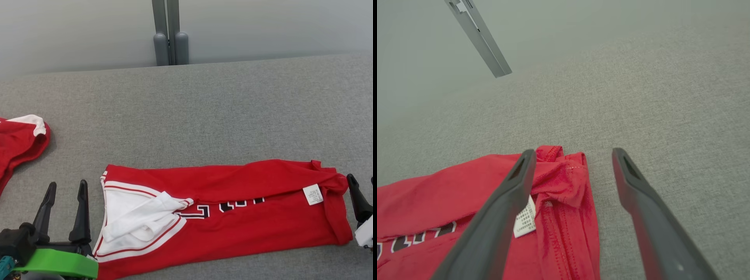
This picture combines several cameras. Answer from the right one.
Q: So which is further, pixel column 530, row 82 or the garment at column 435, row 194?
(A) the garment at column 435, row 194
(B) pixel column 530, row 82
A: B
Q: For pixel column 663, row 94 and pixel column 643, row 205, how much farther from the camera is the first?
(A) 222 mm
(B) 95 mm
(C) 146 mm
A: C
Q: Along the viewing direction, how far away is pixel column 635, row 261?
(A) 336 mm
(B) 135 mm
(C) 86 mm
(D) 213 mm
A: B
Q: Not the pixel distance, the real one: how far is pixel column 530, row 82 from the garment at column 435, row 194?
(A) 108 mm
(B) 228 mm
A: B
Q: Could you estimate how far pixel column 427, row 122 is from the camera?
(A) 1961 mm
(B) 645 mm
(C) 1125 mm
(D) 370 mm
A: D
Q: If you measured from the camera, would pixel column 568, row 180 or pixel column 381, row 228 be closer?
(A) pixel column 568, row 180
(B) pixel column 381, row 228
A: A
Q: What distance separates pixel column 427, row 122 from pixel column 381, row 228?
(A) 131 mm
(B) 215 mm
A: B
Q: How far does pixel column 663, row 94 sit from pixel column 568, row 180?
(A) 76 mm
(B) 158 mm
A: B
